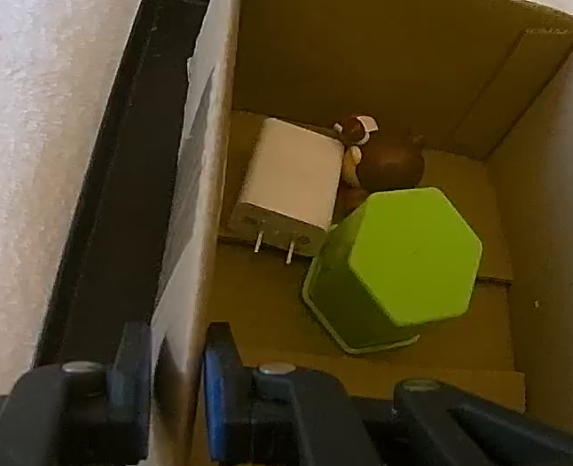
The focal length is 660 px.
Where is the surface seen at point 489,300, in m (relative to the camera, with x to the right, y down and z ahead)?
(0.092, 0.031, 0.287)

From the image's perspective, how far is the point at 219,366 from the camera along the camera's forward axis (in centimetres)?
11.3

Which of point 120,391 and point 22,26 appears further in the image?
point 22,26

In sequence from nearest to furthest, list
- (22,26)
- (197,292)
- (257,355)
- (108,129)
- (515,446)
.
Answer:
(515,446) < (197,292) < (257,355) < (108,129) < (22,26)

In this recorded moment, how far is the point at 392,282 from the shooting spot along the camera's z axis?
0.219 meters

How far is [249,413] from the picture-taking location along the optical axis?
99mm

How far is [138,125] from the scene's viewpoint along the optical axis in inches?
11.39

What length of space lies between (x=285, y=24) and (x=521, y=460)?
0.697 feet

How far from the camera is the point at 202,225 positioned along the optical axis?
0.150 meters

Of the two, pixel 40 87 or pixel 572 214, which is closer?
pixel 572 214

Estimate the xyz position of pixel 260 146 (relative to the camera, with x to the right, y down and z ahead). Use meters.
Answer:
(-0.010, -0.035, 0.265)

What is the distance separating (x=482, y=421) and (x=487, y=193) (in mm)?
240

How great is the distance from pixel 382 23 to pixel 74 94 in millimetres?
145

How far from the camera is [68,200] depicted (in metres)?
0.262

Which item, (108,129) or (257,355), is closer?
(257,355)

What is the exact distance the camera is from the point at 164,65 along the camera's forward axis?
31.3cm

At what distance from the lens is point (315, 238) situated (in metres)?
0.255

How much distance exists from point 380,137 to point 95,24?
0.162m

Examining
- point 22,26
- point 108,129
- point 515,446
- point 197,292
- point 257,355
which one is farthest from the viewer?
point 22,26

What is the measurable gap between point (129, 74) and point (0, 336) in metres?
0.136

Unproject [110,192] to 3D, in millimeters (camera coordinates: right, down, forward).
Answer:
(-73, -17, 267)

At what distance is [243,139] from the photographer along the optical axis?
291 mm

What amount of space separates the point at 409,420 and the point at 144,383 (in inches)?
1.83
